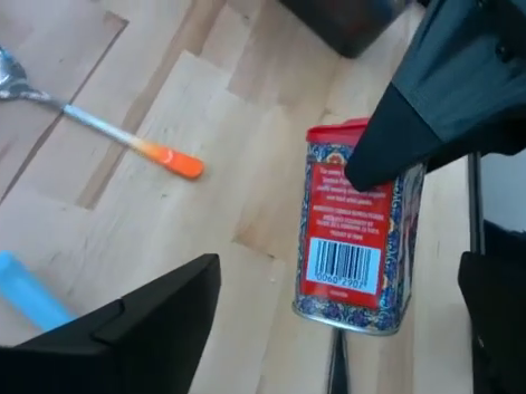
Distance, please: fingertips to the orange-handled spoon near x=72, y=112.
22.2 cm

